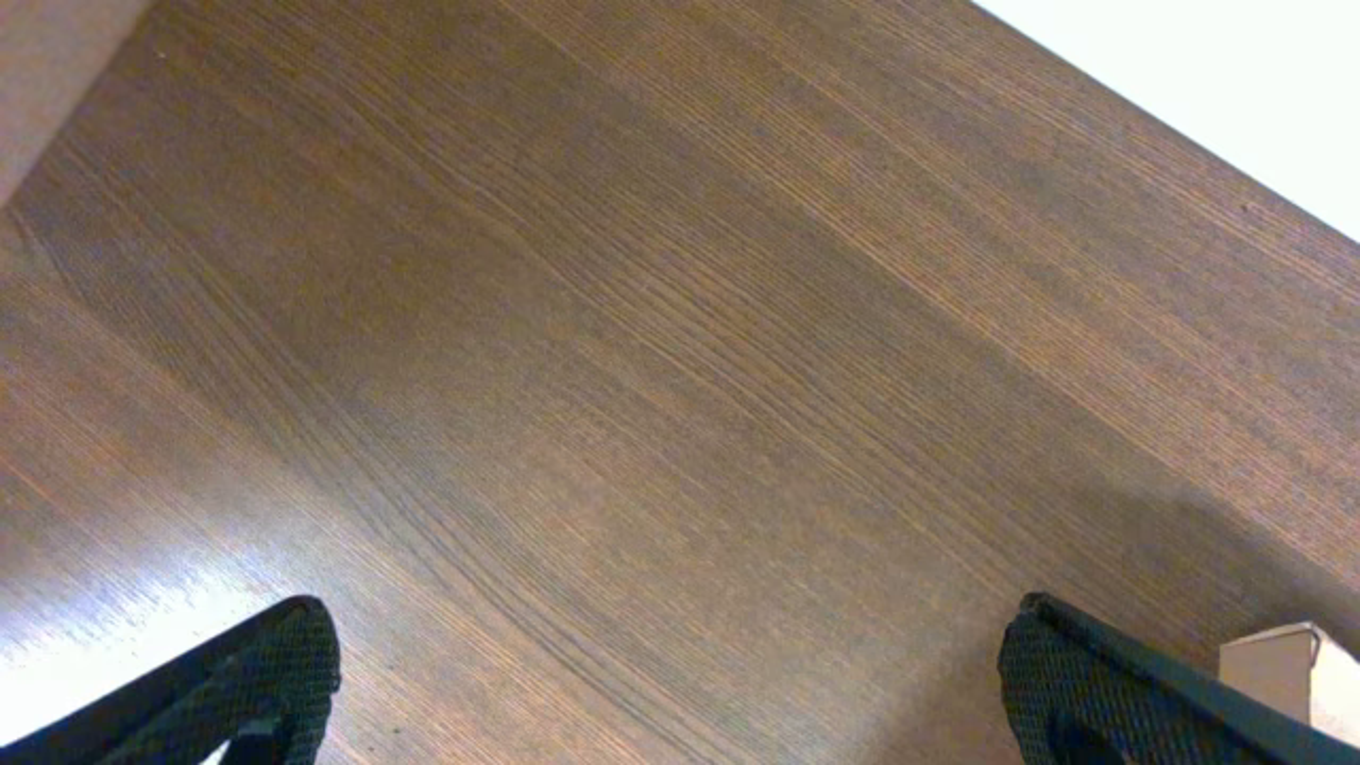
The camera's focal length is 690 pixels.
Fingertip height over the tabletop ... 27.1 cm
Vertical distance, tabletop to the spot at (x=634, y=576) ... 0.0 cm
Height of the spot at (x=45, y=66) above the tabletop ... 2.1 cm
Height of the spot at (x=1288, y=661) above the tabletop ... 3.1 cm
